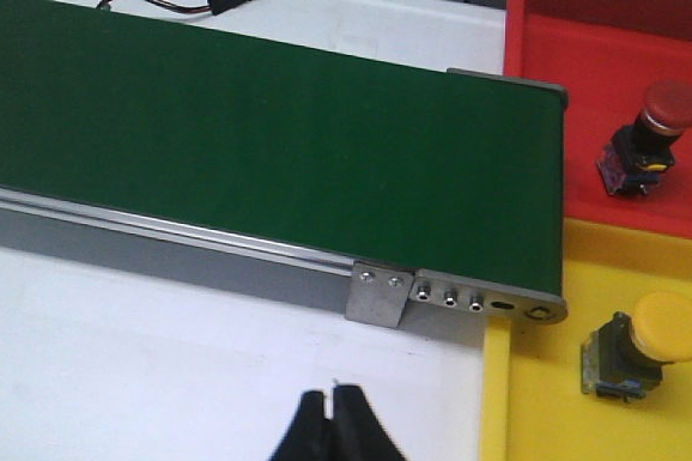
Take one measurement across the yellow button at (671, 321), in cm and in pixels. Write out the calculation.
Actual size ≈ 3.6 cm
Opposite edges: (671, 292), (671, 361)
Size in pixels = 361 − 292 = 69 px
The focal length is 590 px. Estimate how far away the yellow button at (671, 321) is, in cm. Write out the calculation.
Depth = focal length × actual size ÷ size in pixels = 590 × 3.6 ÷ 69 = 30.8 cm
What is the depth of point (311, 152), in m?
0.347
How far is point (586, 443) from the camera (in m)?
0.338
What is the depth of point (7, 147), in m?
0.337
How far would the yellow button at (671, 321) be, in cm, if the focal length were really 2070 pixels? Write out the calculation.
Depth = focal length × actual size ÷ size in pixels = 2070 × 3.6 ÷ 69 = 108.0 cm
